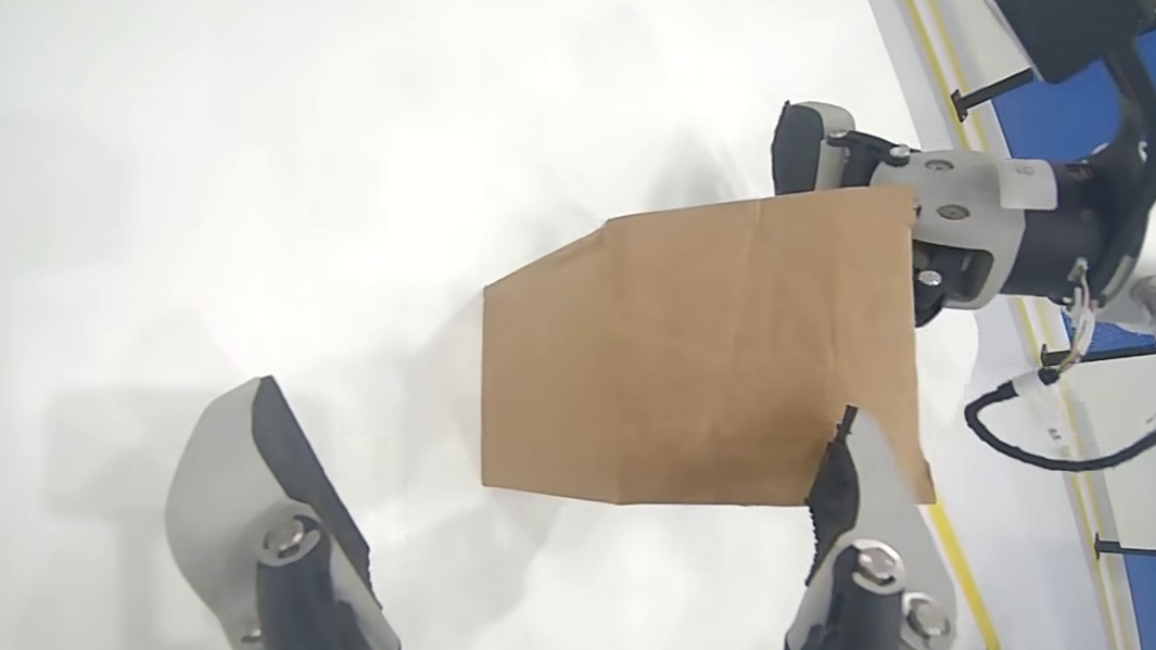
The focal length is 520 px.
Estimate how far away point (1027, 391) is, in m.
0.202
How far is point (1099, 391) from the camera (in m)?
2.721
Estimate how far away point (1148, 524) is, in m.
2.879
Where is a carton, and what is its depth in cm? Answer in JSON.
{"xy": [704, 358], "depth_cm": 12.6}
